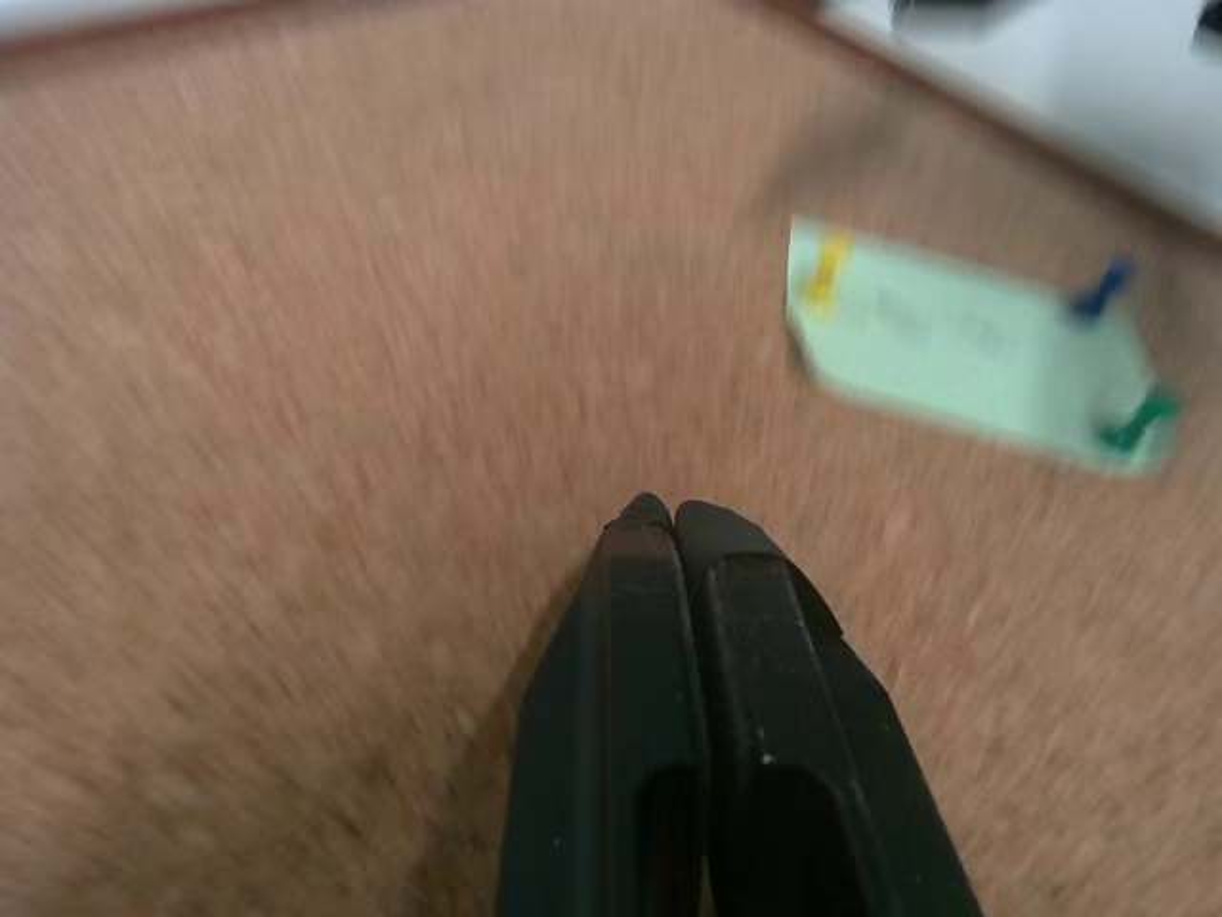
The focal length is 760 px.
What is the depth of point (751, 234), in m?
0.160
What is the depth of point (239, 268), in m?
0.128
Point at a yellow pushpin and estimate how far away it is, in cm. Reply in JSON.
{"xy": [821, 285], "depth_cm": 15.4}
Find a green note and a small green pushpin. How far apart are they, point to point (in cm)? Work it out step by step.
Green note: pixel (936, 339), depth ≈ 15.0 cm
Small green pushpin: pixel (1159, 405), depth ≈ 13.3 cm
Offset in the image plane ≈ 3.6 cm
Depth offset = 15.0 - 13.3 = 1.7 cm
Total distance = √(offset in the image plane² + depth offset²) = √(3.6² + 1.7²) = 4.0 cm
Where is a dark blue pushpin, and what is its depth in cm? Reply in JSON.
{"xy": [1089, 306], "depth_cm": 16.1}
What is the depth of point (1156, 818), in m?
0.097
